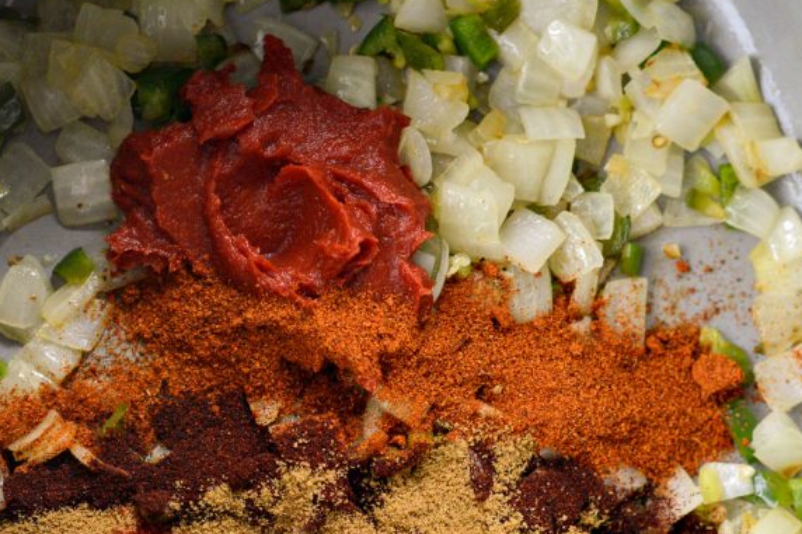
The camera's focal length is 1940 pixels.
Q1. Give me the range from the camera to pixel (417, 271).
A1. 40.3 centimetres.

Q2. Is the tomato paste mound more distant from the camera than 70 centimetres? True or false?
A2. False.

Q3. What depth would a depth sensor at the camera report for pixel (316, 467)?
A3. 40.8 centimetres.

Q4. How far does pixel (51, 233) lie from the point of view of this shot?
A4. 42.2 centimetres.

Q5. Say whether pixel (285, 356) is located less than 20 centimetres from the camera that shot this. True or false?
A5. False.

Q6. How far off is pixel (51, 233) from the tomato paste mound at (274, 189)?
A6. 5.2 centimetres.

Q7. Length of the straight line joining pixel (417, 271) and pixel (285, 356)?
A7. 3.3 centimetres.

